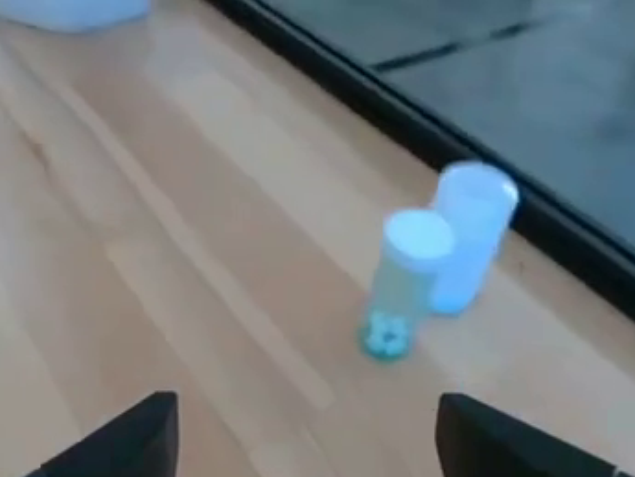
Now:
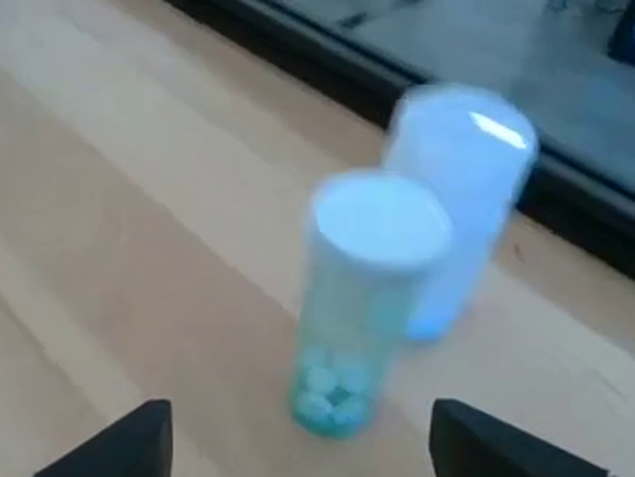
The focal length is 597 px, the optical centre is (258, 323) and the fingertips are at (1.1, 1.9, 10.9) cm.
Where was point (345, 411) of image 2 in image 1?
[392, 346]
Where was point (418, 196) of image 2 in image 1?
[443, 226]
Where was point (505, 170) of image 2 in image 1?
[497, 216]
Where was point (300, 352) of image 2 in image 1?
[369, 308]
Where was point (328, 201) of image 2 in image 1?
[394, 224]
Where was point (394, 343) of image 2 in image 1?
[425, 310]
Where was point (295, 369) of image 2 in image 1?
[365, 319]
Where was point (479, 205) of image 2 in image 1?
[481, 234]
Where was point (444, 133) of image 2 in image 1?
[463, 191]
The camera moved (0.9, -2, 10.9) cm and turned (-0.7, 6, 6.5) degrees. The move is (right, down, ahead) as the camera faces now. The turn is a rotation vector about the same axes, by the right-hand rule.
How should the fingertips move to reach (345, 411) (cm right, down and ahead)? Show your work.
Same point in image 1: (392, 346)
Lens distortion: small
Corrected for the turn = (392, 346) rotated by (0.7, -6, -6.5) degrees = (329, 327)
Shift in y = 327 - 411 = -84 px
Pixels from centre = 327 - 323 = 4 px
Depth = (focal length × move down - pixels from centre × move ahead) / shift = (597 × (-2) - 4 × 10.9) / (-84) = (-1194 - 43.6) / (-84) = -1237.6 / (-84) = 14.7 cm
Right of the camera = (x - centre x) × depth / focal length = (345 - 258) × 14.7 / 597 = 2.1 cm
Down from the camera = (y - centre y) × depth / focal length = (411 - 323) × 14.7 / 597 = 2.2 cm
Offset = (right, down, depth) - fingertips = (2.1, 2.2, 14.7) - (1.1, 1.9, 10.9) = (1.0, 0.3, 3.8) cm
Is that point where the fingertips would close? no
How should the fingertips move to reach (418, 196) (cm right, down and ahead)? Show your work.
Same point in image 1: (443, 226)
Lens distortion: small
Corrected for the turn = (443, 226) rotated by (0.7, -6, -6.5) degrees = (365, 205)
Shift in x = 365 - 418 = -53 px
Pixels from centre = 365 - 258 = 107 px
Depth = (focal length × move right - pixels from centre × move ahead) / shift = (597 × 0.9 - 107 × 10.9) / (-53) = (537.3 - 1166.3) / (-53) = -629 / (-53) = 11.9 cm
Right of the camera = (x - centre x) × depth / focal length = (418 - 258) × 11.9 / 597 = 3.2 cm
Down from the camera = (y - centre y) × depth / focal length = (196 - 323) × 11.9 / 597 = -2.5 cm
Offset = (right, down, depth) - fingertips = (3.2, -2.5, 11.9) - (1.1, 1.9, 10.9) = (2.1, -4.4, 1.0) cm
Is that point where the fingertips would close? no
